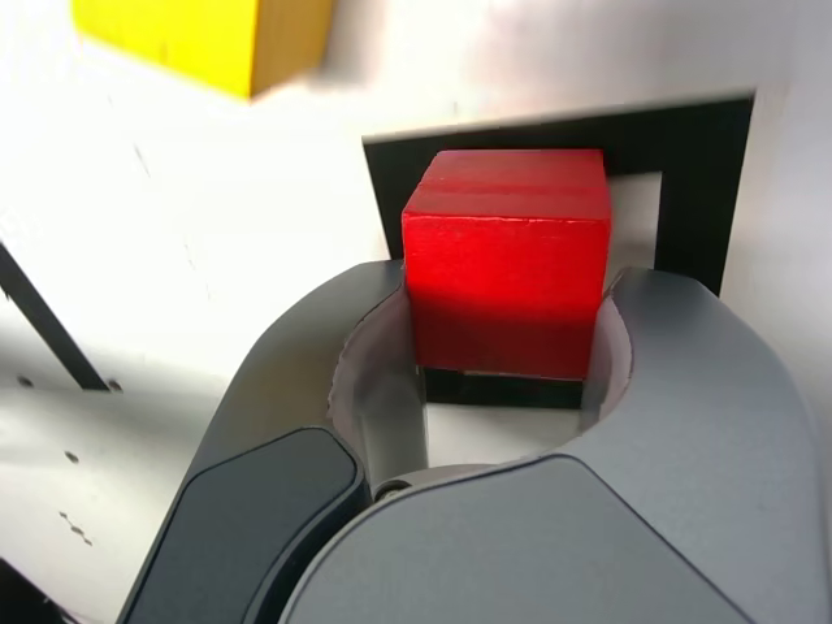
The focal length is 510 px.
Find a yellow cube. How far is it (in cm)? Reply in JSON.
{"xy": [241, 46], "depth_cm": 9.7}
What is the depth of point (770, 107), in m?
0.115
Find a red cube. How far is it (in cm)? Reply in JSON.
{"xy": [507, 226], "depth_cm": 9.7}
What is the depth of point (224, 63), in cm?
10.0
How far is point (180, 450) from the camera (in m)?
0.276
